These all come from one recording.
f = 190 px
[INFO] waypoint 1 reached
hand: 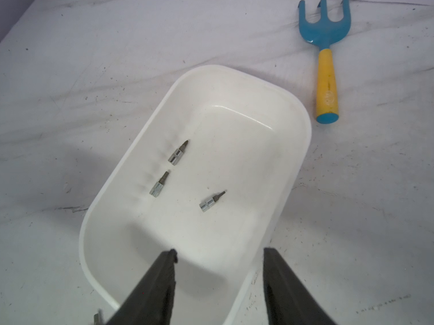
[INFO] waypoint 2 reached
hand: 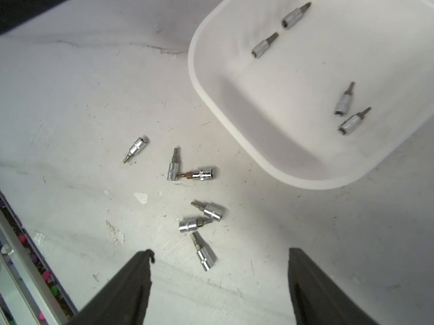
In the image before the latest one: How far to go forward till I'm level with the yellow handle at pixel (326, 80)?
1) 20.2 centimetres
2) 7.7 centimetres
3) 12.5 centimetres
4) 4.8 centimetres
1) 20.2 centimetres
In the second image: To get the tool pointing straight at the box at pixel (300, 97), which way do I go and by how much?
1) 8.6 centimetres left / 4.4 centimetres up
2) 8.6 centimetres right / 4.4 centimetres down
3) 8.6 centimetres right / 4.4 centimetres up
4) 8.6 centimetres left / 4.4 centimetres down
3) 8.6 centimetres right / 4.4 centimetres up
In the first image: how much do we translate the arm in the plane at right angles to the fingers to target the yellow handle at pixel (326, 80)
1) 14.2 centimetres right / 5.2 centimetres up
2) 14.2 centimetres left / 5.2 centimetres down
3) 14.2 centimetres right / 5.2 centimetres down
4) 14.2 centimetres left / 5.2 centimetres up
1) 14.2 centimetres right / 5.2 centimetres up
